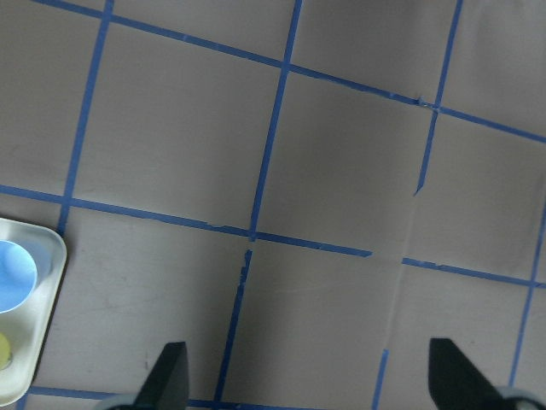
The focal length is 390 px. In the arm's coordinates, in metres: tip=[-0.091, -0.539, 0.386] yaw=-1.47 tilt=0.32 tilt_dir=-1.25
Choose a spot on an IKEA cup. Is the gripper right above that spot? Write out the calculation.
IKEA cup: at (18, 266)
Where the gripper would land: (196, 240)
Gap right in the picture ~ -0.206 m
Gap up in the picture ~ -0.019 m
Picture right, in the arm's axes = (cos(yaw), sin(yaw)) = (cos(-1.47), sin(-1.47)) = (0.101, -0.995)
Picture up, in the arm's axes = (-sin(yaw), cos(yaw)) = (0.995, 0.101)
Move = gap right * picture right + gap up * picture up = -0.206 * (0.101, -0.995) + (-0.019) * (0.995, 0.101) = (-0.040, 0.203) m
Target = tip + move = (-0.091, -0.539) + (-0.040, 0.203) = (-0.131, -0.336) m
Distance to move = sqrt((-0.040)**2 + 0.203**2) = 0.207 m
Lined up (within 0.02 m)? 0.207 >= 0.02, so no
